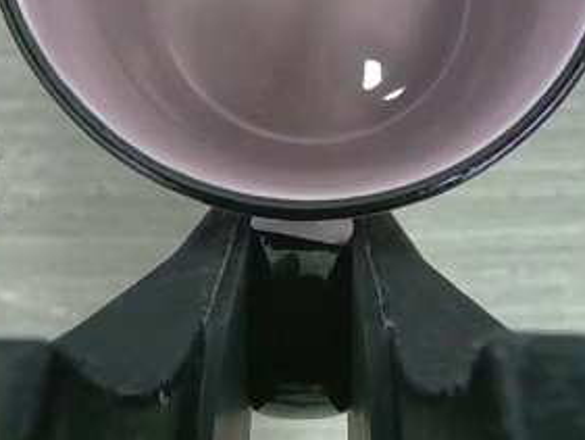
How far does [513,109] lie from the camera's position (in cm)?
10.8

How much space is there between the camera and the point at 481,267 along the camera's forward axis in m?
0.22

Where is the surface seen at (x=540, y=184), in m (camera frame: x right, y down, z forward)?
(0.068, -0.010, 0.222)

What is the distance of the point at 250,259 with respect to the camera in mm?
114

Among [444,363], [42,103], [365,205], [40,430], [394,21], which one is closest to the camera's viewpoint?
[40,430]

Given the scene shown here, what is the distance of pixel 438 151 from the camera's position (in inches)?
4.29

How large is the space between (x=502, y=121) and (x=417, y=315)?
0.03 meters

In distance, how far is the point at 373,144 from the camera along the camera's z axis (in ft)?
0.46

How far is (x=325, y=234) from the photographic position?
123mm

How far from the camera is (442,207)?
8.76 inches

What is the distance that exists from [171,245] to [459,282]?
78mm

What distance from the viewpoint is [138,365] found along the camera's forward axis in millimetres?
75

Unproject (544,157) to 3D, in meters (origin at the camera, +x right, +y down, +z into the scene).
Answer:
(0.069, -0.017, 0.222)

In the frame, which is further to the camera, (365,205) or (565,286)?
(565,286)

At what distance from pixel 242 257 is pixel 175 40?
0.05 metres

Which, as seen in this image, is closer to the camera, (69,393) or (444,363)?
(69,393)

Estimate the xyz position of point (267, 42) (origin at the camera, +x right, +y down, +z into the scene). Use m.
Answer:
(-0.005, -0.033, 0.150)

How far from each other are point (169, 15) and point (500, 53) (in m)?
0.06

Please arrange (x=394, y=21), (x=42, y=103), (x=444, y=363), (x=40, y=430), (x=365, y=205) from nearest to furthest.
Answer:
(x=40, y=430) < (x=444, y=363) < (x=365, y=205) < (x=394, y=21) < (x=42, y=103)

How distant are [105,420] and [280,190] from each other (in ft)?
0.21

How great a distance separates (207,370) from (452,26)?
3.61 inches

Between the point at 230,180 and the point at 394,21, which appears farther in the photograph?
the point at 394,21

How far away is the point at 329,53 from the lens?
0.15 metres
